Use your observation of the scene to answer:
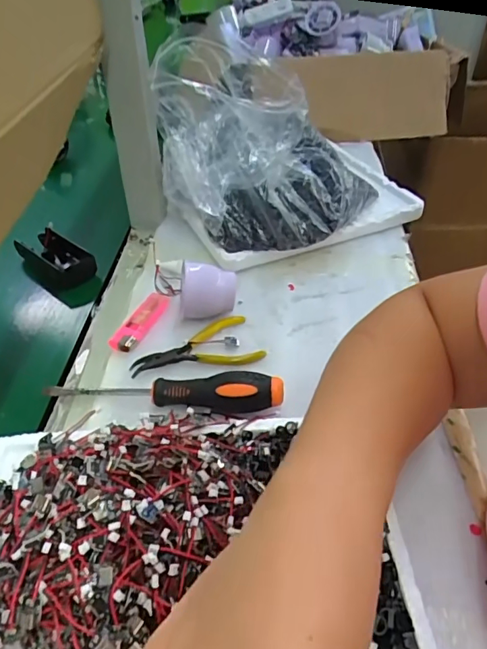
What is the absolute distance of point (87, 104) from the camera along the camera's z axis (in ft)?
3.098

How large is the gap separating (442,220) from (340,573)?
1016 mm

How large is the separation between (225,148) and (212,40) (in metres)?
0.104

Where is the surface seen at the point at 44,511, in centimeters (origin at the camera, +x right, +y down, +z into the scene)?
(-11.1, 10.4, 27.1)

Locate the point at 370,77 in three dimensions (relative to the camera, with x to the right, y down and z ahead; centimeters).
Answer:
(17.8, -34.5, 68.0)

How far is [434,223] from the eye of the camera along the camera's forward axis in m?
1.070

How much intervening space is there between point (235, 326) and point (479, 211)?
834 millimetres

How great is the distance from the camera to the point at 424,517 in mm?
333

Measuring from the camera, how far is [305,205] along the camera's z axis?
1.782 feet

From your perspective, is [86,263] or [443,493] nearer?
[443,493]

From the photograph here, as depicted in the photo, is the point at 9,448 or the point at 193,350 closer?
the point at 9,448

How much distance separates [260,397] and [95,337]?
179mm

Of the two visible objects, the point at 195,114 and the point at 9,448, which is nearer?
the point at 9,448

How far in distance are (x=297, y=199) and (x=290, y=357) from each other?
0.650 ft

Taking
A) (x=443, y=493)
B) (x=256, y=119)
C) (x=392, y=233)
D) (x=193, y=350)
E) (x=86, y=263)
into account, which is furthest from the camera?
(x=392, y=233)

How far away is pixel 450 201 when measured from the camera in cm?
104.7

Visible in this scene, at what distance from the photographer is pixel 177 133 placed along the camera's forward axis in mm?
503

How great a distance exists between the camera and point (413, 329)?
0.315m

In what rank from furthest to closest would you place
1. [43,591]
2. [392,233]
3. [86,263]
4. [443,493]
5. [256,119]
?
[392,233] → [86,263] → [256,119] → [443,493] → [43,591]

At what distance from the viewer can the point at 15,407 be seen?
2.790ft

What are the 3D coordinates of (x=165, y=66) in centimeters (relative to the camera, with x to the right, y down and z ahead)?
(-8.3, -27.4, 51.5)

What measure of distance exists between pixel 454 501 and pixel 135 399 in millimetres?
253

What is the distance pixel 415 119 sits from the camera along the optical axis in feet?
2.817
